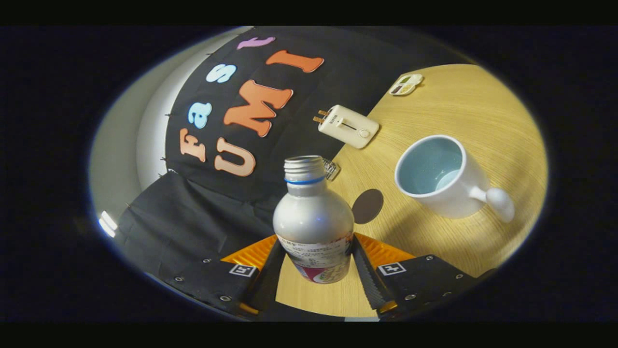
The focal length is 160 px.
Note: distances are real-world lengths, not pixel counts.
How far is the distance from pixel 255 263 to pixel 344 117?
0.445 m

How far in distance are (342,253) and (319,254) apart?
0.83 inches

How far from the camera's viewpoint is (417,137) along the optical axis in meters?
0.250

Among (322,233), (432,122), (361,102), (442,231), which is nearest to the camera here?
(322,233)

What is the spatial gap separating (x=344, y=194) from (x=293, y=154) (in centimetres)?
48.6

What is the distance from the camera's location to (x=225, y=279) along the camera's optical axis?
0.176 ft

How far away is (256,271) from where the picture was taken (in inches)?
2.71

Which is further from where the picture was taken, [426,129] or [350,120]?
[350,120]

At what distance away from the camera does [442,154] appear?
131mm

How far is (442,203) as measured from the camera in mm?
114

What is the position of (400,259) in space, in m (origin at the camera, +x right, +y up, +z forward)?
(0.056, -0.057, 0.077)

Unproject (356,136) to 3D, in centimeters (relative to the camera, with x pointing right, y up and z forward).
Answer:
(13.3, 15.1, 44.7)

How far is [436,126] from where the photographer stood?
7.97 inches

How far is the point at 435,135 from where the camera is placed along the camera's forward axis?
0.119 m

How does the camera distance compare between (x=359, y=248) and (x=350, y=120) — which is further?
(x=350, y=120)

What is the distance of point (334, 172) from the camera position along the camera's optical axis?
0.609 metres

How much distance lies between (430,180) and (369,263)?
0.496ft

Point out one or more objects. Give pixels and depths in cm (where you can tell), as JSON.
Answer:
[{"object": "wooden table", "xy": [458, 111]}, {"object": "coaster", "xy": [367, 206]}, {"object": "cup", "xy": [439, 177], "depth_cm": 15.4}, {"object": "cream charger block", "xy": [348, 125], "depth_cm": 42.9}, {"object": "small flat palette-like tray", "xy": [406, 84]}]
